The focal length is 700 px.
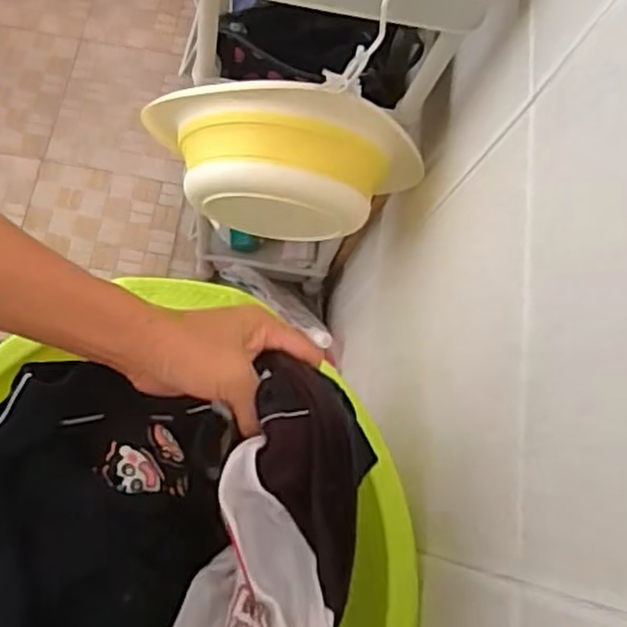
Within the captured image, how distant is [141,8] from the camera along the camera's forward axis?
5.289ft

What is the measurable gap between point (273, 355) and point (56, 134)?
1303 millimetres

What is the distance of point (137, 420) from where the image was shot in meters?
0.686

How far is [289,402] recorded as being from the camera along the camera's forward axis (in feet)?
1.510

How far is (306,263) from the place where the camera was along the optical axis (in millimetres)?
1469

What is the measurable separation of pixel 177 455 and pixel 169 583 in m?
0.108

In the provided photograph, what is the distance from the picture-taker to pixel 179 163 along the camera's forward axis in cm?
157.6

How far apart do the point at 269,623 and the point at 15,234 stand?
0.284m

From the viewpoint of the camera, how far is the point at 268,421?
1.475 feet

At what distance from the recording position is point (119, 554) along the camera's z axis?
65.3 cm

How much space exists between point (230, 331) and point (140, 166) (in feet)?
3.891

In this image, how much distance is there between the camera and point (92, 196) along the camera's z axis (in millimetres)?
1575

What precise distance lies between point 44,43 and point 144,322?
1335mm

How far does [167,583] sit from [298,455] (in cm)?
27.5

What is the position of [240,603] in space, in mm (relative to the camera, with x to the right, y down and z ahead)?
(-53, 185, 496)

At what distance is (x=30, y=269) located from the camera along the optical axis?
0.414 meters

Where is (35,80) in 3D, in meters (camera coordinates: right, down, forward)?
(-0.662, -0.553, 1.518)

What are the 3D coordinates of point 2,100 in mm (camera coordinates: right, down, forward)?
(-750, -509, 1533)
